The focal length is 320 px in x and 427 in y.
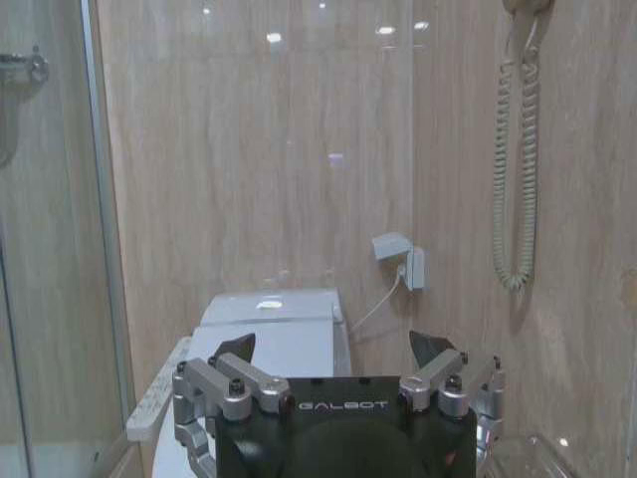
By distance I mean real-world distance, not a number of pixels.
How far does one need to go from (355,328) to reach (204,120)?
30.02 inches

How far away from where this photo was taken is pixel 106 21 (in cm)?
111.4

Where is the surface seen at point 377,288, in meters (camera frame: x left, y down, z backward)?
(-0.207, 0.122, -1.160)

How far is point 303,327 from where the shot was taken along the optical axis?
2.775 ft

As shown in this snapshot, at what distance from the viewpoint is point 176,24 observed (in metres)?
1.111

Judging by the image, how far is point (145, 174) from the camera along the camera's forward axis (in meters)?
1.132

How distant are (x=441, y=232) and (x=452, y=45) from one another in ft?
1.136

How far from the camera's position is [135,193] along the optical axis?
1.138m

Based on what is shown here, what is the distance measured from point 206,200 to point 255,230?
0.188 m

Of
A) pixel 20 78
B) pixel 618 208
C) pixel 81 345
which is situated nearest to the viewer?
pixel 618 208

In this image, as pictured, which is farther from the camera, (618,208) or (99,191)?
(99,191)

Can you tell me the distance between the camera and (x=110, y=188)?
3.677ft

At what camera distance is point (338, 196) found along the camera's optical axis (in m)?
1.127

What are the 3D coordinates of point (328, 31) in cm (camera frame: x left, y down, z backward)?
(-3.0, -54.1, -109.2)

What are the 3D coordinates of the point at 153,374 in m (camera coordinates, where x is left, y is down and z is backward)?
(0.624, 0.371, -1.197)

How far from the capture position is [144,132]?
3.687ft

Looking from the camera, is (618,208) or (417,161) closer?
(618,208)

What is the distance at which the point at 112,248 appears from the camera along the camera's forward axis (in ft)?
3.731

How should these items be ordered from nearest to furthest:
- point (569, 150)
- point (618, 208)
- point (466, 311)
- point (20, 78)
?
point (618, 208) < point (569, 150) < point (466, 311) < point (20, 78)

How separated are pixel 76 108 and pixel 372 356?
3.840 feet

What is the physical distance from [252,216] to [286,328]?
15.91 inches

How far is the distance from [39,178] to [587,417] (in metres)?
1.227

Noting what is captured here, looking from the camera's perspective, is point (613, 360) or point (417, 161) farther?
point (417, 161)
